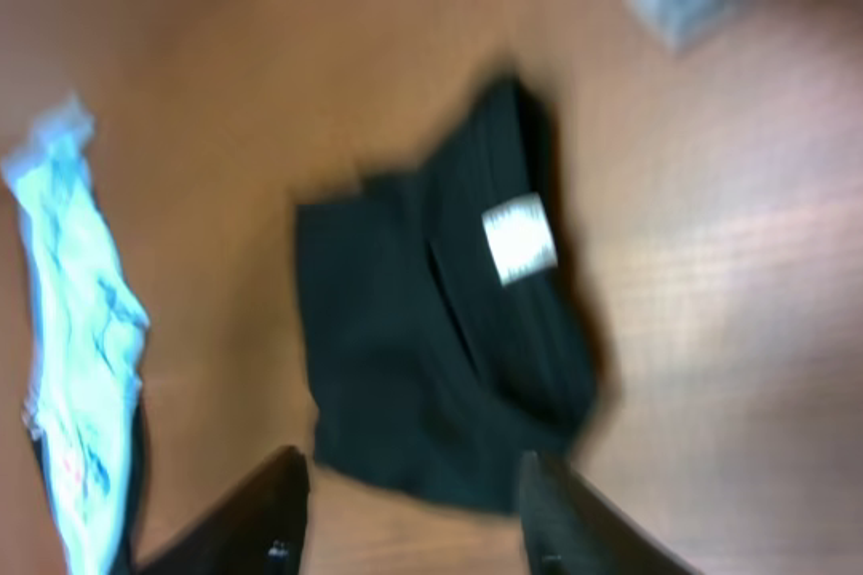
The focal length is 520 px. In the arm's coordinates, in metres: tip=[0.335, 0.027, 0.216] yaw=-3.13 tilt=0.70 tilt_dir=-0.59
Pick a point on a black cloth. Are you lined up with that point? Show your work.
Black cloth: at (451, 374)
Where the gripper would land, going straight down: (654, 333)
Offset right in the image ≈ -0.104 m
Offset up in the image ≈ -0.030 m
Image right, in the arm's axes = (cos(yaw), sin(yaw)) = (cos(-3.13), sin(-3.13)) = (-1.000, -0.012)
Image up, in the arm's axes = (-sin(yaw), cos(yaw)) = (0.012, -1.000)
Move = offset right × image right + offset up × image up = -0.104 × (-1.000, -0.012) + (-0.030) × (0.012, -1.000) = (0.104, 0.031) m
New position = tip + move = (0.335, 0.027) + (0.104, 0.031) = (0.439, 0.058) m
Distance to move = √(0.104² + 0.031²) = 0.109 m
Lined up (within 0.02 m)? 0.109 ≥ 0.02, so no
